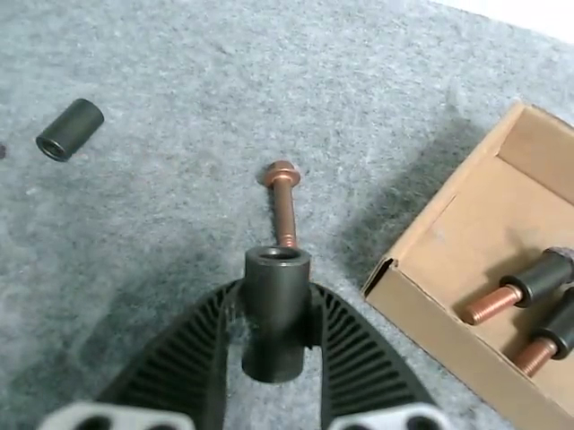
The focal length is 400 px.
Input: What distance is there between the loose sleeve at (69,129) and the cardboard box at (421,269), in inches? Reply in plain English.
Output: The distance from the loose sleeve at (69,129) to the cardboard box is 7.7 inches.
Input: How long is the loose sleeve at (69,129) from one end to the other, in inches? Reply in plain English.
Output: The estimated length of the loose sleeve at (69,129) is 1.5 inches.
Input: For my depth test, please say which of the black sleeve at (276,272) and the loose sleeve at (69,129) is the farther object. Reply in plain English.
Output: Between the loose sleeve at (69,129) and the black sleeve at (276,272), the one that lies farther from the camera is the loose sleeve.
